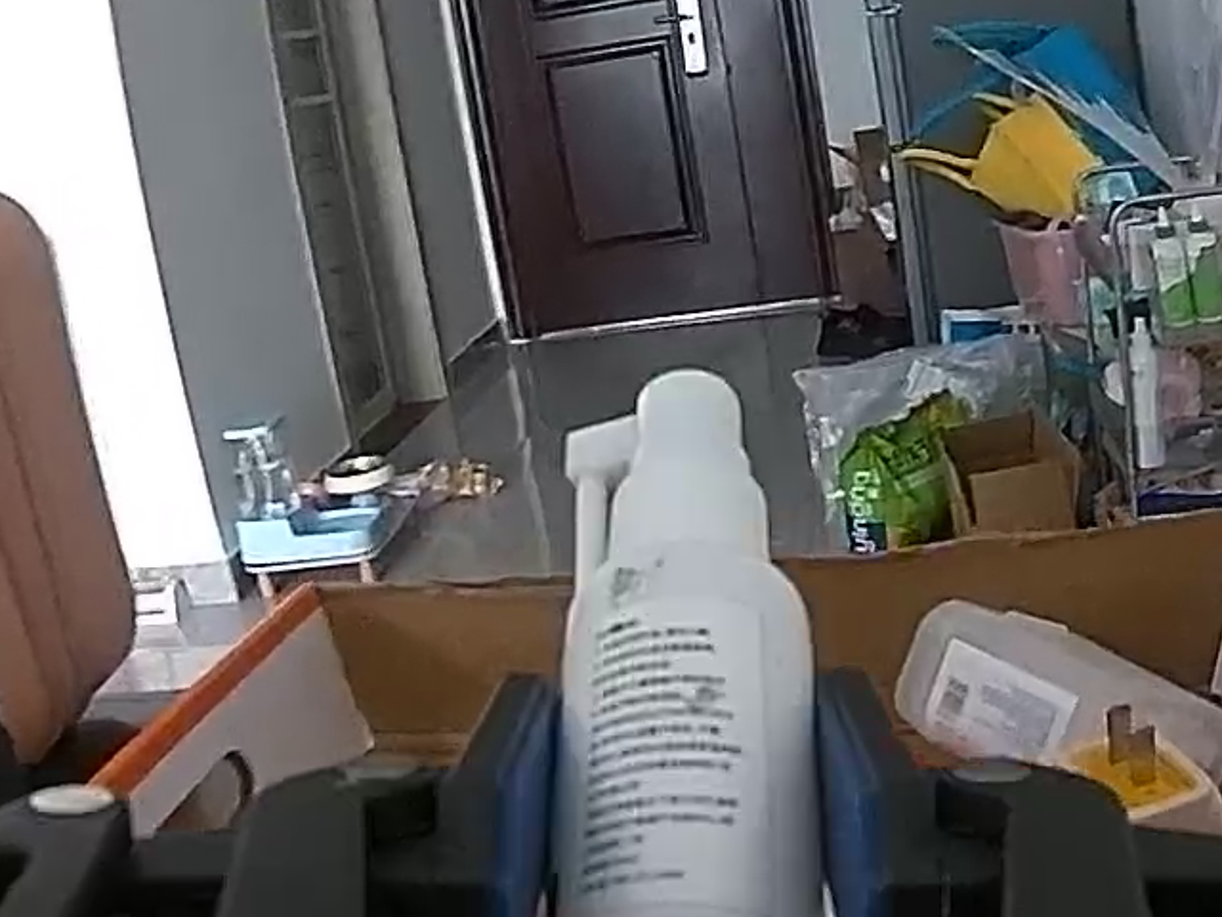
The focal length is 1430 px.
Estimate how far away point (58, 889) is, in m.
0.07
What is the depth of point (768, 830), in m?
0.11
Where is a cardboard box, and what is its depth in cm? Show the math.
Position in the image: (1014, 480)
Edge pixels: (948, 480), (1079, 468)
Size in the image = sqrt((1079 - 948)^2 + (480 - 468)^2) = 132 px
Actual size: about 20.2 cm
Depth = focal length * actual size / size in the image = 1430 * 20.2 / 132 = 218.8 cm
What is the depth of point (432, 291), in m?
4.09
